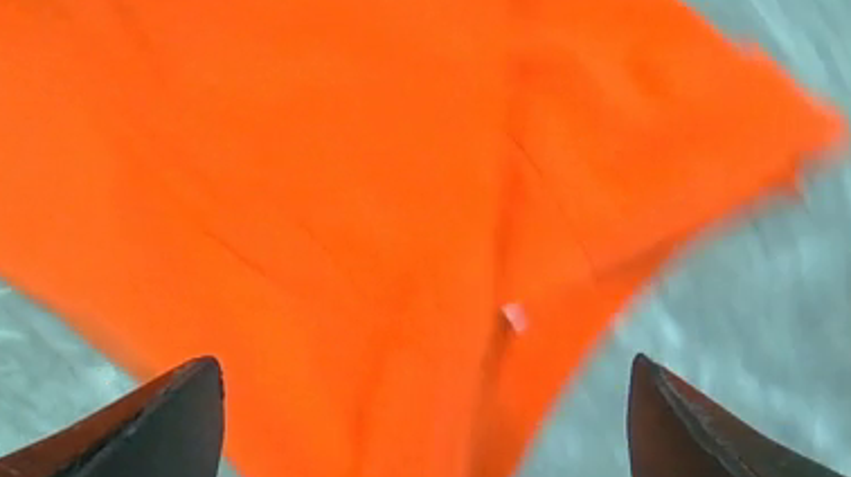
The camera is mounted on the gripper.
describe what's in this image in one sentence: A blurry wrist-camera view of a crumpled bright orange cloth on a shiny grey-green surface, with two dark gripper fingers at the bottom corners.
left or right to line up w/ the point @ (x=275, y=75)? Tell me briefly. Left for the point @ (x=275, y=75).
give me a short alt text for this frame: Orange fabric below an open gripper
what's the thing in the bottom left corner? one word Gripper
